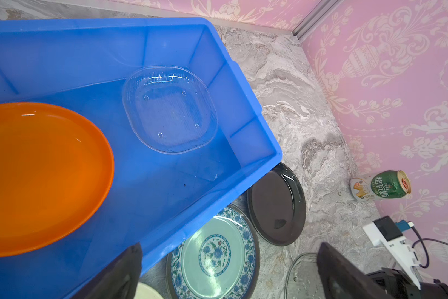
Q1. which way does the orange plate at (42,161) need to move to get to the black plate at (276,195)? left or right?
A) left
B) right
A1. B

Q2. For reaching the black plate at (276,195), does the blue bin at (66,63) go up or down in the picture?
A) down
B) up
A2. A

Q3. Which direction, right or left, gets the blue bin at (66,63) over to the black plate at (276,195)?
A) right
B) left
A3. A

